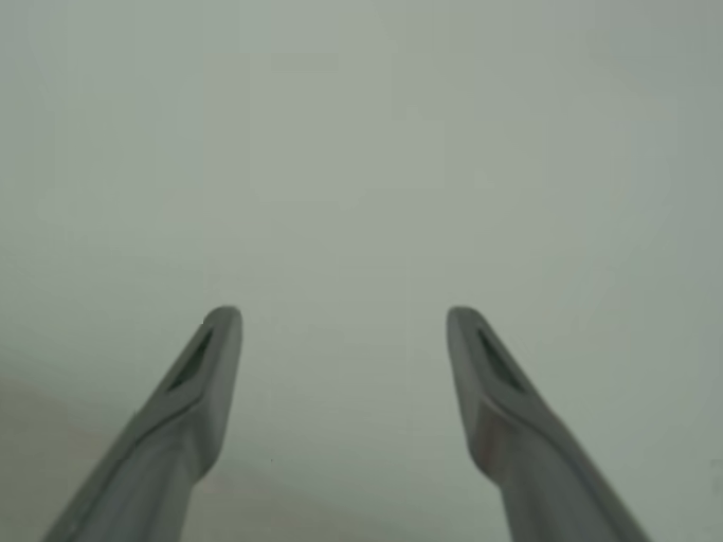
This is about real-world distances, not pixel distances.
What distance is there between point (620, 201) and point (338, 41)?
32.3 cm

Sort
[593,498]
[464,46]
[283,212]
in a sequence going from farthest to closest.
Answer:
[283,212]
[464,46]
[593,498]

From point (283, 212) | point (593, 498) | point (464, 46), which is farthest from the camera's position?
point (283, 212)

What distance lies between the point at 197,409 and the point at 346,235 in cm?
49.0

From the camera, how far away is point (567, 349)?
0.55m

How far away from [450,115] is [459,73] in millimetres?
40

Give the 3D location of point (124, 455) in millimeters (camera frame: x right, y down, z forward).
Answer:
(-35, 27, 72)

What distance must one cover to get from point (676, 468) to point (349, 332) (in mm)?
379

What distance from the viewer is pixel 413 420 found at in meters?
0.59

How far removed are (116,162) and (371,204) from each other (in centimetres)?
30.6

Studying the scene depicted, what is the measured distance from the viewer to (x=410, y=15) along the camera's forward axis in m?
0.52

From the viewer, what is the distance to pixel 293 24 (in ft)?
1.77

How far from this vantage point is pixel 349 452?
614 millimetres

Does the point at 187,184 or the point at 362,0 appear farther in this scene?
the point at 187,184

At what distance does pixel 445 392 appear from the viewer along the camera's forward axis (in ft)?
1.91

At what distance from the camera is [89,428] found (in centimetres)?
44.7

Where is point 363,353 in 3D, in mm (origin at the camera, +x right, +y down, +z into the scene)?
(3, 94, 589)

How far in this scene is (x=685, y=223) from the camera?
512 mm

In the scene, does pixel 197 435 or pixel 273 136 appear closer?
pixel 197 435

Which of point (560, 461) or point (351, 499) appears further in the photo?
point (351, 499)

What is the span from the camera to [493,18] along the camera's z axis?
19.96 inches

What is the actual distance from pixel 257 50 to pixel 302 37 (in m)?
0.05

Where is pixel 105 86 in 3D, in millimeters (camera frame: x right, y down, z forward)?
(-295, -213, 588)
